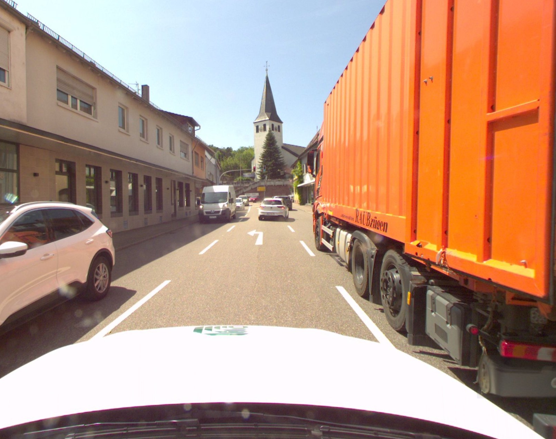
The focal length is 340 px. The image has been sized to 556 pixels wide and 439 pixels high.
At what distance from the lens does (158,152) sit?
19.8 meters

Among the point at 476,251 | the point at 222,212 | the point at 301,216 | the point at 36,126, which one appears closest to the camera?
the point at 476,251

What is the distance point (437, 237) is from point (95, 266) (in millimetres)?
4654

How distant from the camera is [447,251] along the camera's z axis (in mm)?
2596

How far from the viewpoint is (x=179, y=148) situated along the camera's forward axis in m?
24.3

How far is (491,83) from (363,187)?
10.4ft

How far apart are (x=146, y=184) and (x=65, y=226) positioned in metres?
14.8

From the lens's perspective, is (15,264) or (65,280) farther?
(65,280)

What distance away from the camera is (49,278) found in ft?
12.5

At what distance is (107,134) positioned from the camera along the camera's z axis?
44.4ft

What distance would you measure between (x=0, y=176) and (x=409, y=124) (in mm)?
9932

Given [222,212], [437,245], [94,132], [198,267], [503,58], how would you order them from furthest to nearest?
1. [222,212]
2. [94,132]
3. [198,267]
4. [437,245]
5. [503,58]

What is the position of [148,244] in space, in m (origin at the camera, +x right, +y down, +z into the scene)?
(-4.80, 0.94, 11.72)

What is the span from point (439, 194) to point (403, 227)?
0.46m

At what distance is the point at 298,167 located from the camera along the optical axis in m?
47.9

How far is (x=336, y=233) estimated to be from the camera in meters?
8.03

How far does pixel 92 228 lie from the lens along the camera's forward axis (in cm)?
501

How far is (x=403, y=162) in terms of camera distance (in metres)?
3.12

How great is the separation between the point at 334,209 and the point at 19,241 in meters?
5.86

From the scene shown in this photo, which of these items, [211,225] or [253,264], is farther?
[211,225]

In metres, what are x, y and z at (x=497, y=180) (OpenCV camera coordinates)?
(1.23, -0.23, 2.21)

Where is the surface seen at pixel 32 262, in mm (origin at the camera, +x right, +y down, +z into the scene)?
(-2862, 507, 3510)

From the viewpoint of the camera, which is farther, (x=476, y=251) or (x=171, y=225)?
(x=171, y=225)
